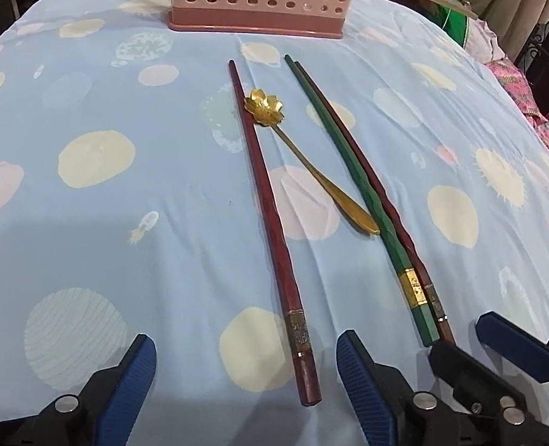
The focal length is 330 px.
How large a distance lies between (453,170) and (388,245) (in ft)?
0.339

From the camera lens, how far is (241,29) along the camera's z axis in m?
0.276

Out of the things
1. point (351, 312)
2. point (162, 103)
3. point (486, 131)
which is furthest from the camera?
point (486, 131)

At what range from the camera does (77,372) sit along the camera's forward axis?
0.105m

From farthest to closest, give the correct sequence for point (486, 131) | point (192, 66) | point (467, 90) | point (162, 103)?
point (467, 90) > point (486, 131) > point (192, 66) > point (162, 103)

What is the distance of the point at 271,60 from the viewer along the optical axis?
0.249 m

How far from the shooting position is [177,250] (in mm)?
144

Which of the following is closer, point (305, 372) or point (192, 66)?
point (305, 372)

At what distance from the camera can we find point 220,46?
25.2 centimetres

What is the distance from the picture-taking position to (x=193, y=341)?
123 millimetres

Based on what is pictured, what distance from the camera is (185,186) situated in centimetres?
16.4

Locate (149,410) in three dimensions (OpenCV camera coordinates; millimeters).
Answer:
(-46, 71, 104)

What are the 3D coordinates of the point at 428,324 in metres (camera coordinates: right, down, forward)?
(0.075, 0.047, 0.141)

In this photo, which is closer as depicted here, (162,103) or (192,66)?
(162,103)

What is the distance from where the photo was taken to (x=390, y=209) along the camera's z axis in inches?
6.94

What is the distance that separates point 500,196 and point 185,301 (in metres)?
0.240

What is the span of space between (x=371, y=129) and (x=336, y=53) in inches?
4.43

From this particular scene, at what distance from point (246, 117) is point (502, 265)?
0.628 feet

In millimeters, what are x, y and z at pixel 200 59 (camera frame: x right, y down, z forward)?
(-55, -131, 235)

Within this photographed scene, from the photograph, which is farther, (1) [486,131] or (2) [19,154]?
(1) [486,131]

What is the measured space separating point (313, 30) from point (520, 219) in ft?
0.860

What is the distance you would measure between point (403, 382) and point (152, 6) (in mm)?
401

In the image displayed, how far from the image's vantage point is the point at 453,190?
205mm
